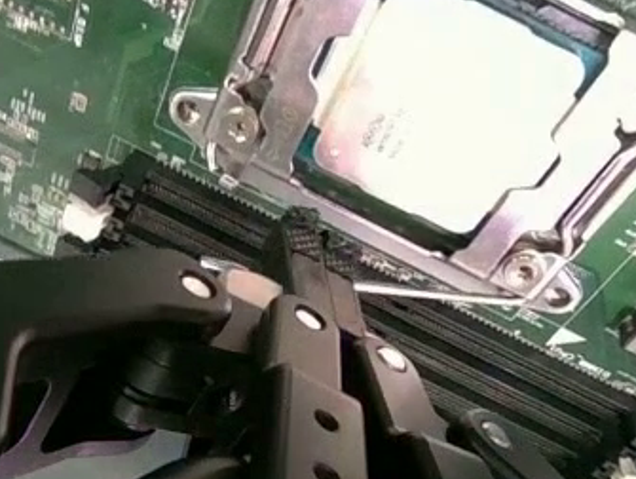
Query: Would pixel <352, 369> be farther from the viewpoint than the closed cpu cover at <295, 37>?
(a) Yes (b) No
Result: (b)
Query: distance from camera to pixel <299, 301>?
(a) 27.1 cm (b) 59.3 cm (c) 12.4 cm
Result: (c)
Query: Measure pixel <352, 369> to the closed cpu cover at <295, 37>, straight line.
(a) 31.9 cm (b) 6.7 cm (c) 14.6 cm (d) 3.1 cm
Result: (b)
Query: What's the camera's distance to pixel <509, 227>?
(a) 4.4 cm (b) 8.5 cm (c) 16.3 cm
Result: (c)
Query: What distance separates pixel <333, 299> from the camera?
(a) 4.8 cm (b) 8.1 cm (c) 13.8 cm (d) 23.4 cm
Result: (c)
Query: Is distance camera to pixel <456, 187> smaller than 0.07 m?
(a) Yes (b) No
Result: (b)
